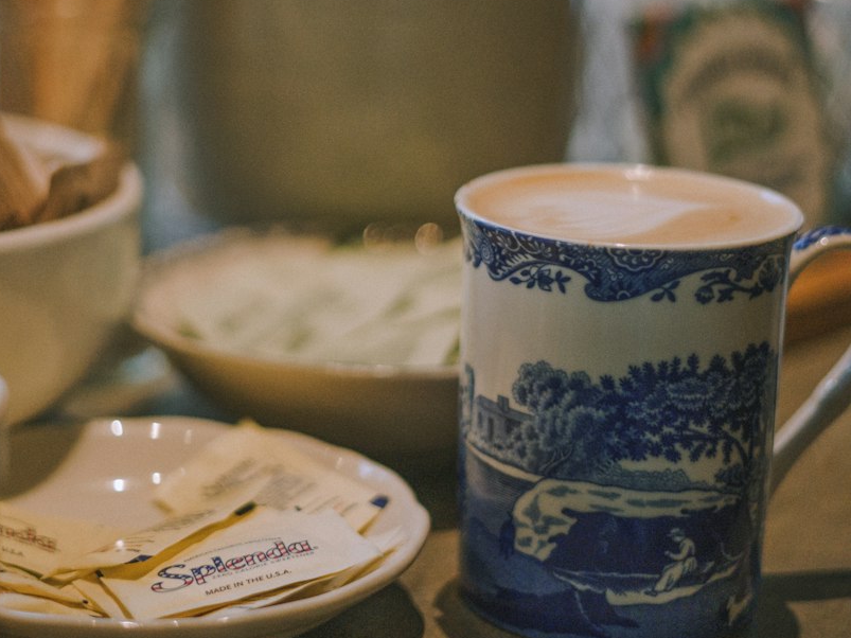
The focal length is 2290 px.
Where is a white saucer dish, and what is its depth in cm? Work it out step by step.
Location: (128, 499)
Endpoints: (1, 496), (405, 566)
Apparent span = sqrt((405 - 1)**2 + (566 - 496)**2) = 410 px
Actual span ~ 11.0 cm
Distance = focal length * actual span / apparent span = 2290 * 11.0 / 410 = 61.4 cm
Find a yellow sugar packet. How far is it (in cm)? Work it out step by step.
Location: (245, 562)
Endpoints: (121, 597), (355, 533)
Apparent span = sqrt((355 - 121)**2 + (597 - 533)**2) = 243 px
Actual span ~ 5.9 cm
Distance = focal length * actual span / apparent span = 2290 * 5.9 / 243 = 55.6 cm
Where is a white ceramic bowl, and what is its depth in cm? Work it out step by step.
Location: (286, 380)
Endpoints: (143, 276), (450, 454)
Apparent span = sqrt((450 - 143)**2 + (454 - 276)**2) = 355 px
Actual span ~ 10.2 cm
Distance = focal length * actual span / apparent span = 2290 * 10.2 / 355 = 65.8 cm
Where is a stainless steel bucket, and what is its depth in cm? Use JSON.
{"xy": [374, 15], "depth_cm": 81.5}
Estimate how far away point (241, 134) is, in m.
0.836
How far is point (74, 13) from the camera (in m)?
0.765
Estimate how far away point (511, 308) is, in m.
0.563
